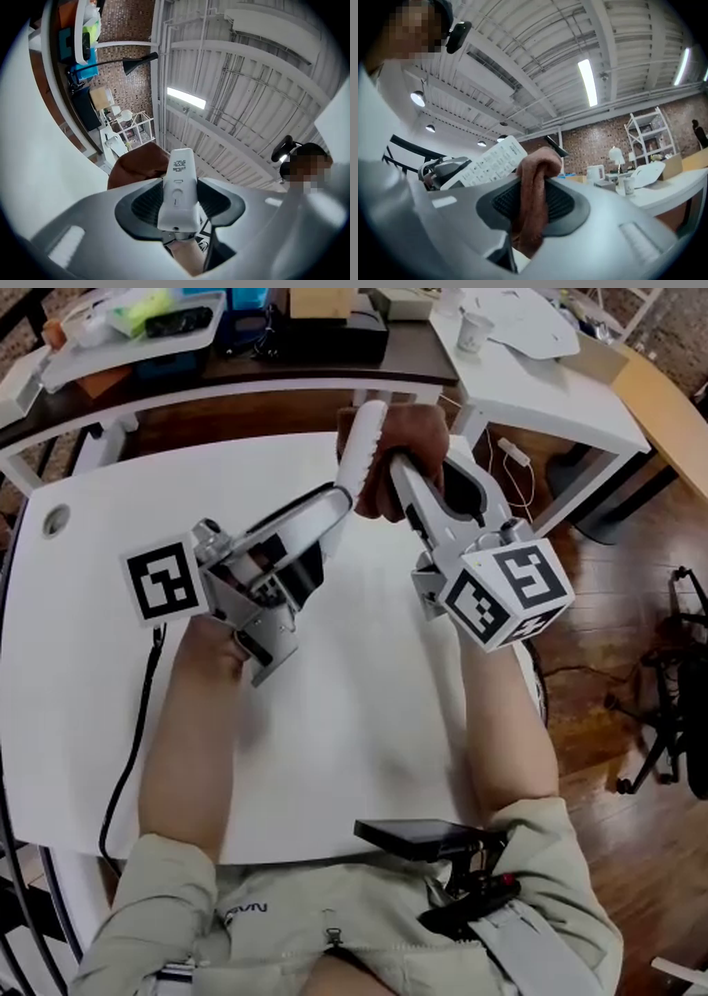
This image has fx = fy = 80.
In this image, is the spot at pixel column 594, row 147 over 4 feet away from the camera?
Yes.
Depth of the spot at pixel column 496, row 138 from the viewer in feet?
About 16.7 feet.
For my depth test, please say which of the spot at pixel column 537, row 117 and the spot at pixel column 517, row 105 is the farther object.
The spot at pixel column 537, row 117.
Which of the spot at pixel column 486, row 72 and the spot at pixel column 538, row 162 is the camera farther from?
The spot at pixel column 486, row 72.
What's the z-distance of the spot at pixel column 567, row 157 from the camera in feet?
About 8.4 feet.
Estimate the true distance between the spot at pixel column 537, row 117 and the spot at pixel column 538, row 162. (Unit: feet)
About 10.4 feet.
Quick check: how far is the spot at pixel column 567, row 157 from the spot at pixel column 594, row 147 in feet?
About 3.0 feet.
